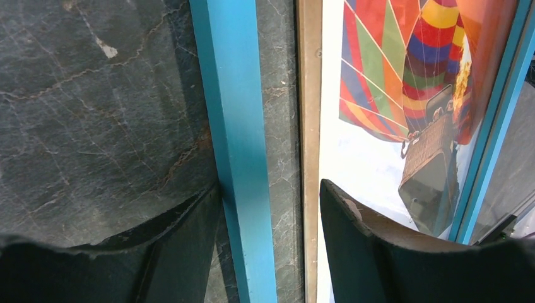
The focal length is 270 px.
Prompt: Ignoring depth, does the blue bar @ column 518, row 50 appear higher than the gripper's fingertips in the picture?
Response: yes

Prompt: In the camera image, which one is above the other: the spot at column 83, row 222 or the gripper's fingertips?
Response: the gripper's fingertips

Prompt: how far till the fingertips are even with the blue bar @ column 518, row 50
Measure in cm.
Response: 17.6 cm

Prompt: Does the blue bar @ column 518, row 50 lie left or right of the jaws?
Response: right

